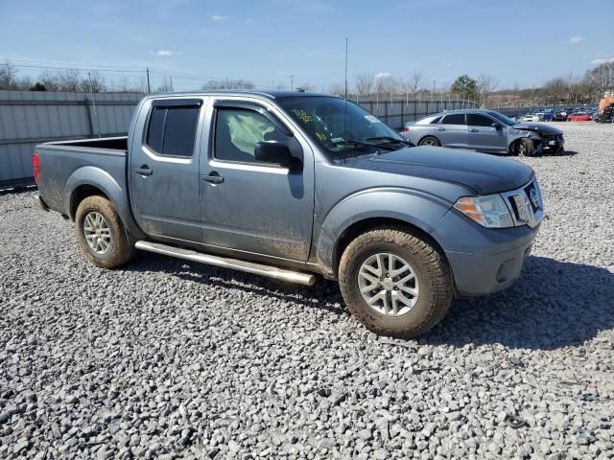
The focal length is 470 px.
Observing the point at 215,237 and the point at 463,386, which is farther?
the point at 215,237

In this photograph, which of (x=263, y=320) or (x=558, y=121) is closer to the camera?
(x=263, y=320)

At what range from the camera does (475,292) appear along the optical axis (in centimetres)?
336

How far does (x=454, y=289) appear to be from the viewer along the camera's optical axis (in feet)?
11.3

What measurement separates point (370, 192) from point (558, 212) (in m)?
5.30

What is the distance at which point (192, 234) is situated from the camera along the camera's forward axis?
4.52 metres

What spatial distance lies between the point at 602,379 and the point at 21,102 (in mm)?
12846

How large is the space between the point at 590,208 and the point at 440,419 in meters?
6.40

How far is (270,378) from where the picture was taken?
3.20 m

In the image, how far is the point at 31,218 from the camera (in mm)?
8328

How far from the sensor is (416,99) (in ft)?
99.6

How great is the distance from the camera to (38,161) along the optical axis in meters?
5.74

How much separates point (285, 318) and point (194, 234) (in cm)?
124

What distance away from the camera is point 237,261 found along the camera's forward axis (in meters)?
4.33

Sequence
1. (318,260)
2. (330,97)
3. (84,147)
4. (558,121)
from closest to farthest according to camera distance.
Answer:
(318,260)
(330,97)
(84,147)
(558,121)

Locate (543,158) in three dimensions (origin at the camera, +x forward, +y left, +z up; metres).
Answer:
(14.45, -7.26, 2.19)

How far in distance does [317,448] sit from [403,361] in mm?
1044

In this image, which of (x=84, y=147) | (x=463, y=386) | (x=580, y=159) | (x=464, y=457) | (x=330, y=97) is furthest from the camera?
(x=580, y=159)

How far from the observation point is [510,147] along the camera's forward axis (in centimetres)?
1509

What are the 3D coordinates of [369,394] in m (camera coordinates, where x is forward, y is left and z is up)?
(2.99, -0.40, -1.04)

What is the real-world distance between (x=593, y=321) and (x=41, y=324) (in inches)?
182

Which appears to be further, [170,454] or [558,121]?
[558,121]

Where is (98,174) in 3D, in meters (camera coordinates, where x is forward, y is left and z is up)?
(5.09, 2.25, 0.60)
